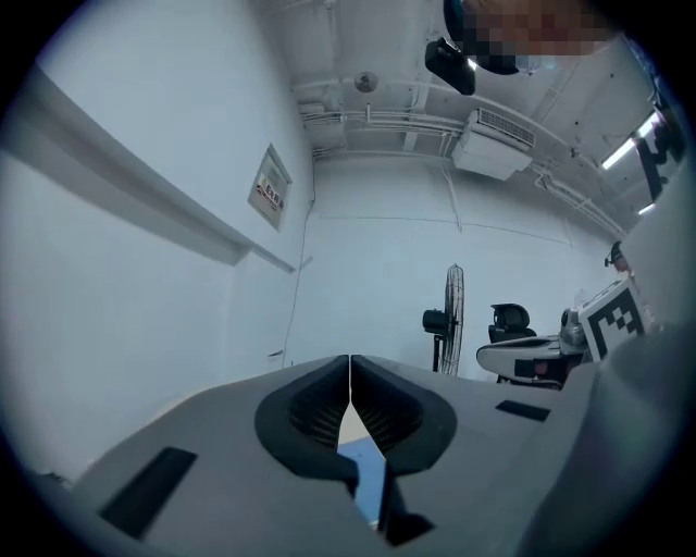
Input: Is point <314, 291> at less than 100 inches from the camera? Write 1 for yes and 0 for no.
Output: 1
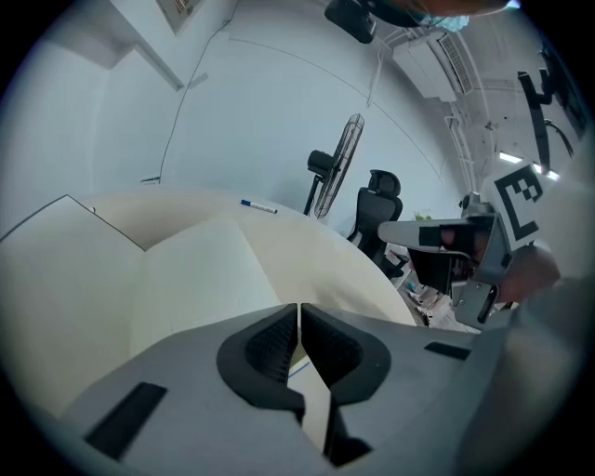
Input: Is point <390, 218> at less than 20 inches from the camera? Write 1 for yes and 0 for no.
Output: 0
